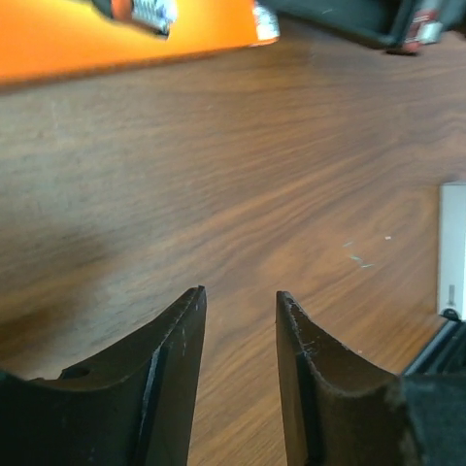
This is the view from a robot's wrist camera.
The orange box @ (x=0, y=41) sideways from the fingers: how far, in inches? Looks like 3.0 in left.
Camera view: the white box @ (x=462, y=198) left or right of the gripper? Confirmed: right.
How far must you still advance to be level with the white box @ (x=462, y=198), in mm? Estimated 243 mm.
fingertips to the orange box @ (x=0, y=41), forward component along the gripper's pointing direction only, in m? 0.048 m more.
